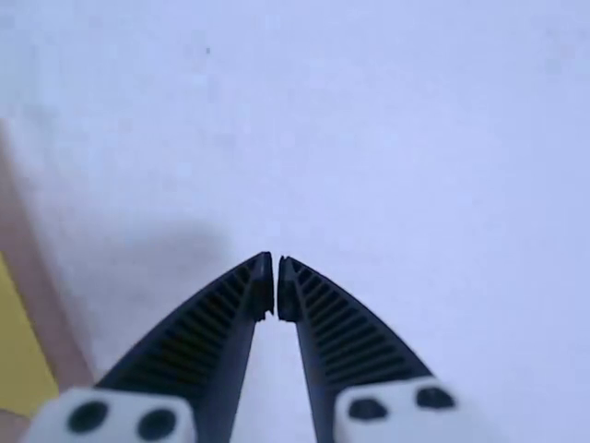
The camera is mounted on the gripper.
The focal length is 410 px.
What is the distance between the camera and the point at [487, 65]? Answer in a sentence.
In this image, the depth of the point at [487, 65] is roughly 7.0 inches.
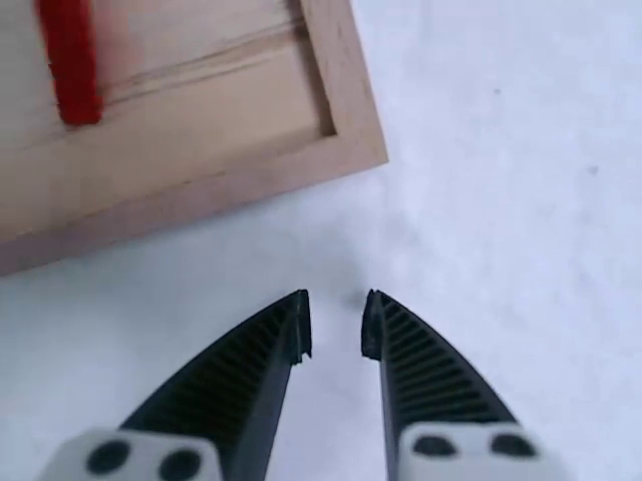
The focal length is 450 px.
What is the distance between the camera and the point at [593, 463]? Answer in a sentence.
In this image, the depth of the point at [593, 463] is roughly 5.8 inches.
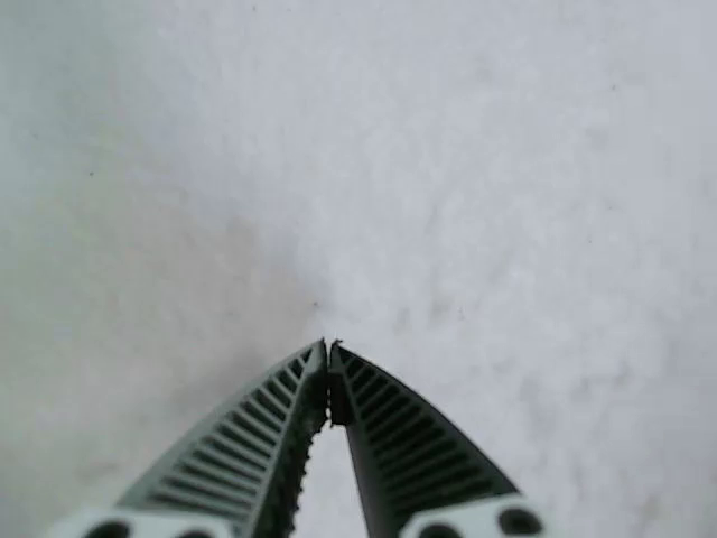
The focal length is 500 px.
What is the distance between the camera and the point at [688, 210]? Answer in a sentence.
In this image, the depth of the point at [688, 210] is roughly 5.6 inches.
